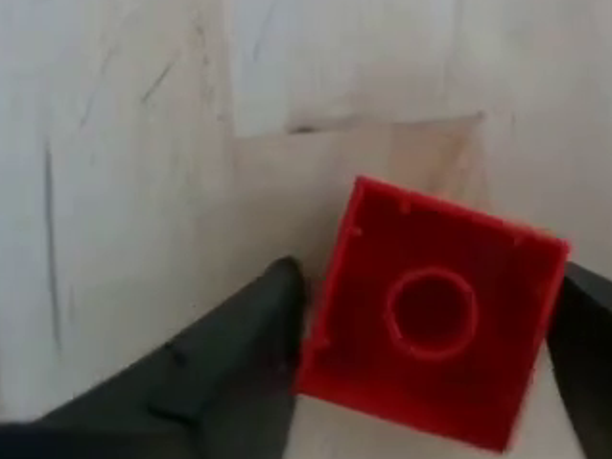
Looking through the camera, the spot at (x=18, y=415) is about 11.8 centimeters away.
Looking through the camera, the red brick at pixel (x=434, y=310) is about 8.9 centimeters away.
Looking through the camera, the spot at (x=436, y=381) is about 8.9 centimeters away.
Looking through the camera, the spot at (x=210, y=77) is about 11.1 centimeters away.
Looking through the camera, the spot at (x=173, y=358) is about 7.4 centimeters away.
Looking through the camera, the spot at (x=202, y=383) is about 6.8 centimeters away.
